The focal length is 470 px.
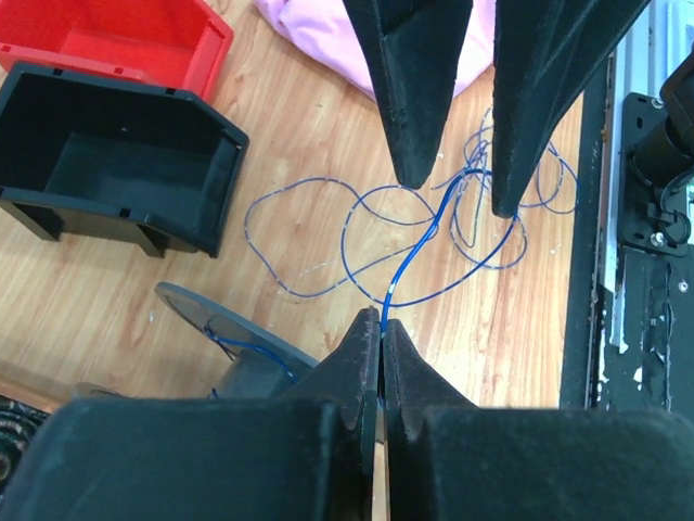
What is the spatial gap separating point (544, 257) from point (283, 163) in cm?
27.0

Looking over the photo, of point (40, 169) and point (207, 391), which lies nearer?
point (207, 391)

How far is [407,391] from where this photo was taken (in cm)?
8.3

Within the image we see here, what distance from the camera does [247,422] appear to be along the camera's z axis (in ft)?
0.111

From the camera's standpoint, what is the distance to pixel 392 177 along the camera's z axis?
1.521 ft

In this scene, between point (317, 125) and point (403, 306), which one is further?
point (317, 125)

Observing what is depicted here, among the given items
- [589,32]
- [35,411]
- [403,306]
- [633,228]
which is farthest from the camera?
[633,228]

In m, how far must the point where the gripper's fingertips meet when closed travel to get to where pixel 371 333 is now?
0.029

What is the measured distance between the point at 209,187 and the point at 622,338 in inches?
15.42

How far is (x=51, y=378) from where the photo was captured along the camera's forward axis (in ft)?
1.238

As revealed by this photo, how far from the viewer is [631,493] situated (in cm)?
2.9

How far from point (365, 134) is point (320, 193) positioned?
0.085 m

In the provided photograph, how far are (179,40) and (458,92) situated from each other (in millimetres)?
295

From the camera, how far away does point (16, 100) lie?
388 millimetres

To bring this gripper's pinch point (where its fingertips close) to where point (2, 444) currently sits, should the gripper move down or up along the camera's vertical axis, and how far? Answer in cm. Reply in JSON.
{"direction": "down", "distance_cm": 9.6}

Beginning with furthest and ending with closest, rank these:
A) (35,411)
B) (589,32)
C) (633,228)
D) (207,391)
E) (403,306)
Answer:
(633,228), (403,306), (207,391), (35,411), (589,32)

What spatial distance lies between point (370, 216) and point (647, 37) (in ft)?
1.479

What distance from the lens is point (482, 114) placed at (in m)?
0.501

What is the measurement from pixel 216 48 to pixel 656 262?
485 mm

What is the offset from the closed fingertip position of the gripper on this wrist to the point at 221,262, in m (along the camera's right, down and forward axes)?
(-0.120, -0.019, 0.272)

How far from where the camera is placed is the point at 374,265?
0.427 m

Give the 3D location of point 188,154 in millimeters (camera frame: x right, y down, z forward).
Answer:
(-149, -100, 456)

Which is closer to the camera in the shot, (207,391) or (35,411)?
(35,411)

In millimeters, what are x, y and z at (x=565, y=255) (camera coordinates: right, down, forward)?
(214, -5, 442)

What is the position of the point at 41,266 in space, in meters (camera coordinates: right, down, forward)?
(-0.255, 0.005, 0.411)

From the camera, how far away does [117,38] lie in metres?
0.505

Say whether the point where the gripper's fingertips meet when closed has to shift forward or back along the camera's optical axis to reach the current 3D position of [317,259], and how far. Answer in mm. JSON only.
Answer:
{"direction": "forward", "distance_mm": 278}
